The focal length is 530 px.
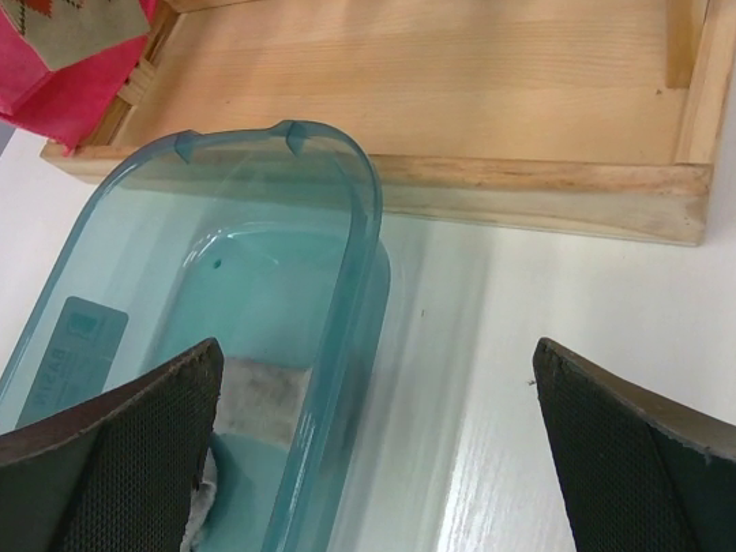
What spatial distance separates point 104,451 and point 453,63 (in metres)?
0.365

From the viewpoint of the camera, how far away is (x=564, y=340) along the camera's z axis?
10.97 inches

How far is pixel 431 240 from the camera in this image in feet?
1.122

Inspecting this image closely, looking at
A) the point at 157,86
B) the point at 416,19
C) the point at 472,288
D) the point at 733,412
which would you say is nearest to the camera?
the point at 733,412

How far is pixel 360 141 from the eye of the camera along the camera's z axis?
398 mm

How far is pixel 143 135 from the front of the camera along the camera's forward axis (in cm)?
54.2

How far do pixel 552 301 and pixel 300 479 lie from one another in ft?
0.529

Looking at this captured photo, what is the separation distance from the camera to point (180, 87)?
21.52 inches

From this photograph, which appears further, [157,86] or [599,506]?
[157,86]

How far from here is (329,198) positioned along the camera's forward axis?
357 mm

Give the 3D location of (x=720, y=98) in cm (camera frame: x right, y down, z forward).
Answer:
(16.0, -8.0, 23.5)

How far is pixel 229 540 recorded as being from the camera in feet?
1.067

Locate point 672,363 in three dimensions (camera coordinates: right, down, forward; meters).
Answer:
(0.147, 0.042, 0.250)

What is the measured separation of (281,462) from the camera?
32.9cm

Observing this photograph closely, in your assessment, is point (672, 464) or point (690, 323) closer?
point (672, 464)

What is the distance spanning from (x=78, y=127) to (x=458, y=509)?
0.475 meters

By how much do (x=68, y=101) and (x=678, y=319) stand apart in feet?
1.743

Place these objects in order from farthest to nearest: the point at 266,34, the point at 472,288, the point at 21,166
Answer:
the point at 21,166 > the point at 266,34 > the point at 472,288

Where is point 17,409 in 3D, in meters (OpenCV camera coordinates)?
(-0.231, 0.088, 0.354)

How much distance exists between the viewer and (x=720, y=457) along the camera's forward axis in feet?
0.220

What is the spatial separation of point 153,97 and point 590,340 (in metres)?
0.500

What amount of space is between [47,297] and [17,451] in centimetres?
33.9

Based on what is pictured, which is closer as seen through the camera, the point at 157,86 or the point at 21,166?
the point at 157,86
